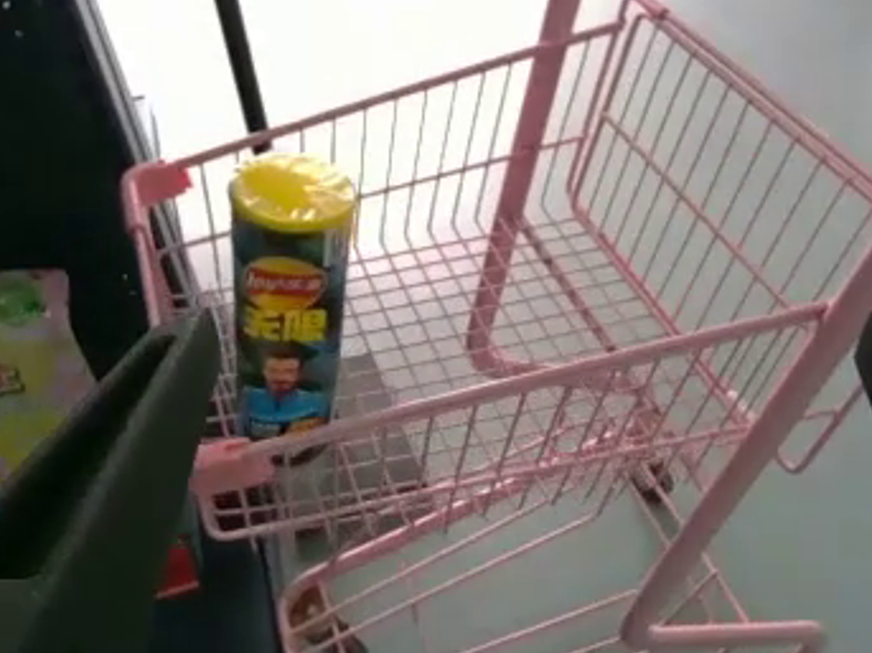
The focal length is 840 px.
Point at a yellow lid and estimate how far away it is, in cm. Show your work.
Location: (288, 189)
Endpoints: (232, 186), (354, 200)
Size in pixels = sqrt((354 - 232)^2 + (200 - 186)^2) = 123 px
Actual size: about 6.5 cm
Distance = focal length * actual size / size in pixels = 840 * 6.5 / 123 = 44.4 cm
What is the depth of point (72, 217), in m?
0.755
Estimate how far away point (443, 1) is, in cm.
249.1
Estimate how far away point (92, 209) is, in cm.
75.5
